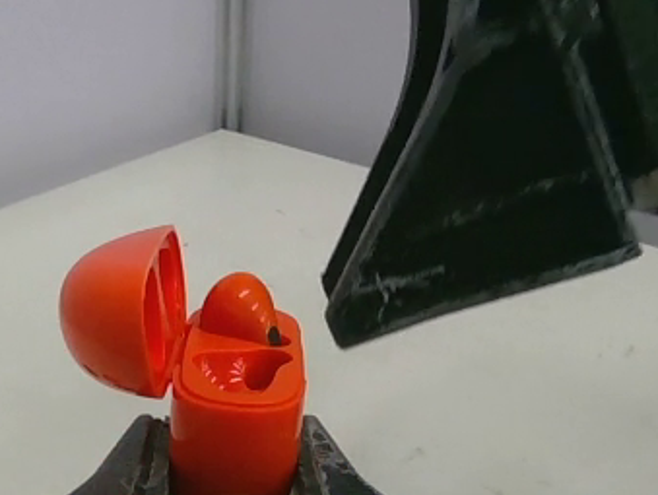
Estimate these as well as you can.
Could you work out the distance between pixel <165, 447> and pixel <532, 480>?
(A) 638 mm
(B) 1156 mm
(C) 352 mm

(C) 352 mm

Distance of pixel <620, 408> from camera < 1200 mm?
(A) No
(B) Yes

(B) Yes

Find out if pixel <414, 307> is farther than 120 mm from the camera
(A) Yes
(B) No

(A) Yes

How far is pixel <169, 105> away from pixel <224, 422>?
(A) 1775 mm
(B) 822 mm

(B) 822 mm

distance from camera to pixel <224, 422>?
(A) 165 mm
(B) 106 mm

(B) 106 mm

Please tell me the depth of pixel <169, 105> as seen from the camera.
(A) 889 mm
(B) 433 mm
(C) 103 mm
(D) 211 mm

(A) 889 mm

